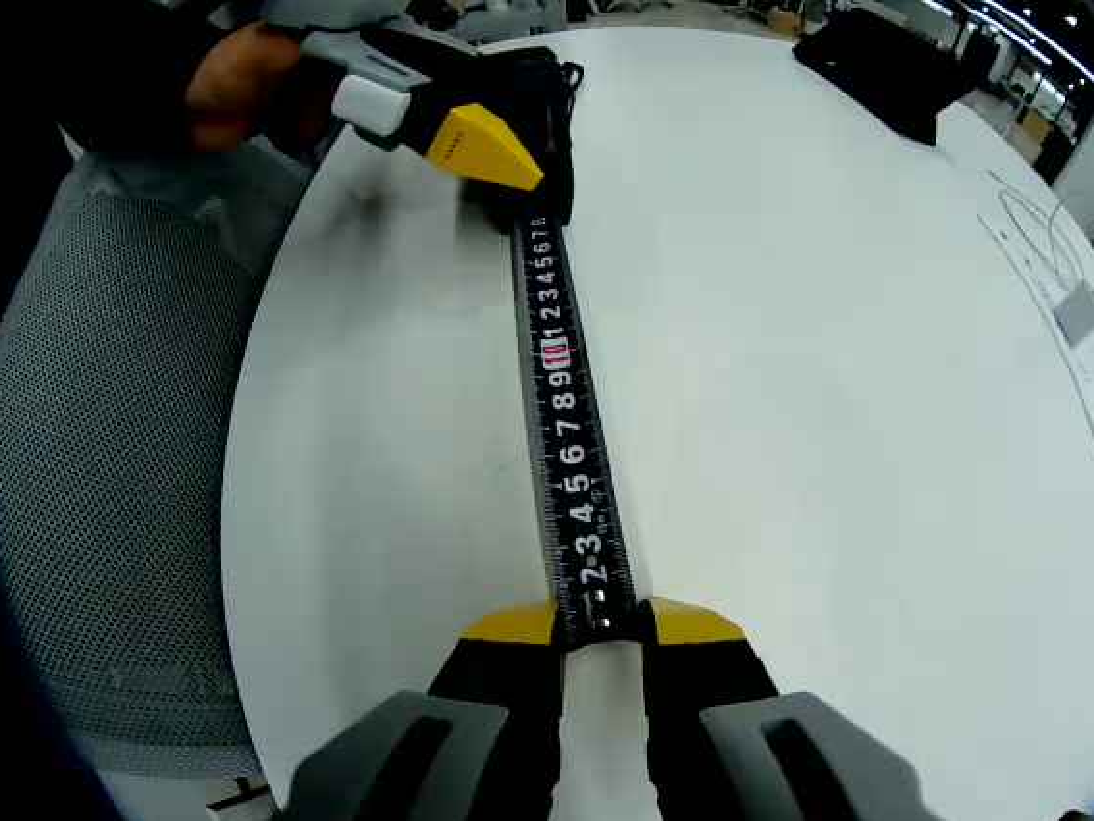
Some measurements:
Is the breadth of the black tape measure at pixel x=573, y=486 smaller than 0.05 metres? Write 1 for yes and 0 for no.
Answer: 1
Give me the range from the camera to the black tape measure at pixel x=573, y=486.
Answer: 0.130 metres
